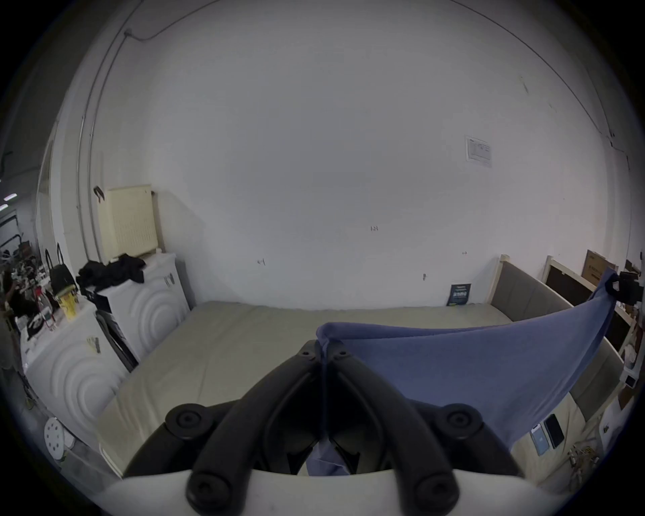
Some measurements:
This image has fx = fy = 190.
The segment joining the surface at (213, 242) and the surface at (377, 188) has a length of 101.5 centimetres.
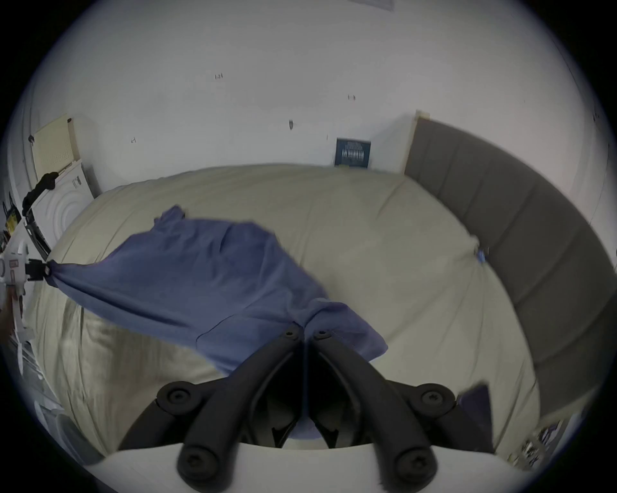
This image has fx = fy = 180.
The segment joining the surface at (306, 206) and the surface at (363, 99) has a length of 64.3 centimetres.
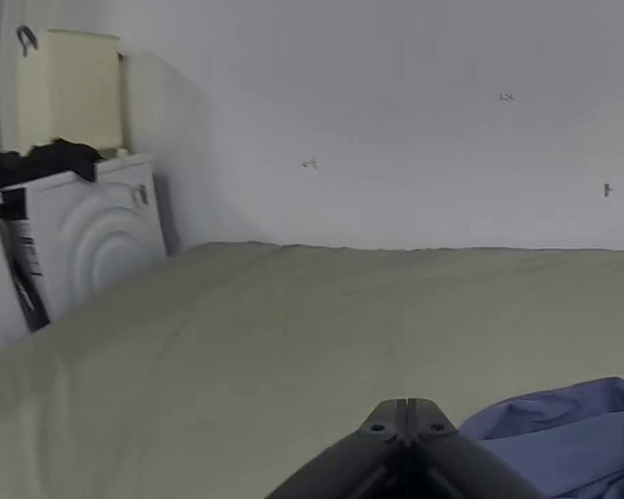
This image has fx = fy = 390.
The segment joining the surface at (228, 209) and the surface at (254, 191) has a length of 14.4 centimetres.
